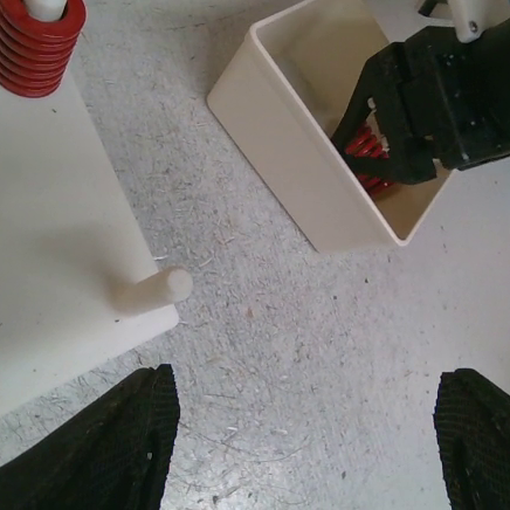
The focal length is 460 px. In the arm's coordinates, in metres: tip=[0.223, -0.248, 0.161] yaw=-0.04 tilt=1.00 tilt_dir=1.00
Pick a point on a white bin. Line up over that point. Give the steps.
White bin: at (280, 100)
Going straight down, the gripper lands at: (107, 403)
Error right in the image ≈ 0.048 m
Error up in the image ≈ 0.153 m
Image right, in the arm's axes = (cos(yaw), sin(yaw)) = (cos(-0.04), sin(-0.04)) = (0.999, -0.040)
Image up, in the arm's axes = (-sin(yaw), cos(yaw)) = (0.040, 0.999)
Move = error right × image right + error up × image up = 0.048 × (0.999, -0.040) + 0.153 × (0.040, 0.999) = (0.054, 0.151) m
New position = tip + move = (0.223, -0.248) + (0.054, 0.151) = (0.277, -0.097) m
Length of the move = √(0.054² + 0.151²) = 0.160 m
Lined up before the move (within 0.02 m)? 0.160 ≥ 0.02, so no
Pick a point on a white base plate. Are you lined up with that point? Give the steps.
White base plate: at (35, 234)
Going straight down, the gripper lands at: (107, 403)
Error right in the image ≈ -0.046 m
Error up in the image ≈ 0.068 m
Image right, in the arm's axes = (cos(yaw), sin(yaw)) = (cos(-0.04), sin(-0.04)) = (0.999, -0.040)
Image up, in the arm's axes = (-sin(yaw), cos(yaw)) = (0.040, 0.999)
Move = error right × image right + error up × image up = -0.046 × (0.999, -0.040) + 0.068 × (0.040, 0.999) = (-0.043, 0.070) m
New position = tip + move = (0.223, -0.248) + (-0.043, 0.070) = (0.180, -0.178) m
Length of the move = √((-0.043)² + 0.070²) = 0.082 m
Lined up (within 0.02 m)? 0.082 ≥ 0.02, so no
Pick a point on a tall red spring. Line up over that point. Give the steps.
Tall red spring: at (29, 48)
Going straight down, the gripper lands at: (107, 403)
Error right in the image ≈ -0.065 m
Error up in the image ≈ 0.129 m
Image right, in the arm's axes = (cos(yaw), sin(yaw)) = (cos(-0.04), sin(-0.04)) = (0.999, -0.040)
Image up, in the arm's axes = (-sin(yaw), cos(yaw)) = (0.040, 0.999)
Move = error right × image right + error up × image up = -0.065 × (0.999, -0.040) + 0.129 × (0.040, 0.999) = (-0.060, 0.131) m
New position = tip + move = (0.223, -0.248) + (-0.060, 0.131) = (0.163, -0.117) m
Length of the move = √((-0.060)² + 0.131²) = 0.144 m
Lined up before the move (within 0.02 m)? 0.144 ≥ 0.02, so no
